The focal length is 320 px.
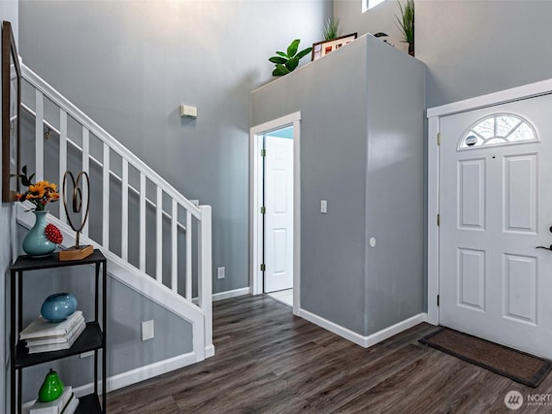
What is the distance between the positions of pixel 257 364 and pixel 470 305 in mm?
1894

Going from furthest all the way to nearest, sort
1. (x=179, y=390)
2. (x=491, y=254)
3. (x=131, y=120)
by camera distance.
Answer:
(x=131, y=120) → (x=491, y=254) → (x=179, y=390)

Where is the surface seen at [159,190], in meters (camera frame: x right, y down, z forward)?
(-0.79, -0.11, 2.20)

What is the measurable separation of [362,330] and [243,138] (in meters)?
2.48

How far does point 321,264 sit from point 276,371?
3.52 ft

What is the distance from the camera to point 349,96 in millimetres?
2693

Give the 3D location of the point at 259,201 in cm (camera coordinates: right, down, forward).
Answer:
(-20, -7, 384)

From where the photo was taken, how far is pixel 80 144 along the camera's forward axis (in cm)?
279

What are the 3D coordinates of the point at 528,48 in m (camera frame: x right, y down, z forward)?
(1.90, -1.19, 2.35)

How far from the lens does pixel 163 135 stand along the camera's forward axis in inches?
129

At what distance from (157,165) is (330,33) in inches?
101

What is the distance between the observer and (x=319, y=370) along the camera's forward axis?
2230 millimetres

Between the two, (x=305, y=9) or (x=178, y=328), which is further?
(x=305, y=9)

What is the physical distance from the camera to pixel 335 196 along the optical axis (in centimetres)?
285

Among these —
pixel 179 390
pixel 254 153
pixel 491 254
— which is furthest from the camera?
pixel 254 153

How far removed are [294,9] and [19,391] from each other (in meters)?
4.55

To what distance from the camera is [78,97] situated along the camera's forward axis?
111 inches

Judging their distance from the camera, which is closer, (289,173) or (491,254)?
(491,254)

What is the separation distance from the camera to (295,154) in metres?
3.26

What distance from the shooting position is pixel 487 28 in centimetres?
258

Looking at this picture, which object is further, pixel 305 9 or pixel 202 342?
pixel 305 9

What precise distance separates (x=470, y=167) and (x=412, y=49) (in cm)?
138

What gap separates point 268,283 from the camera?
3.94 metres
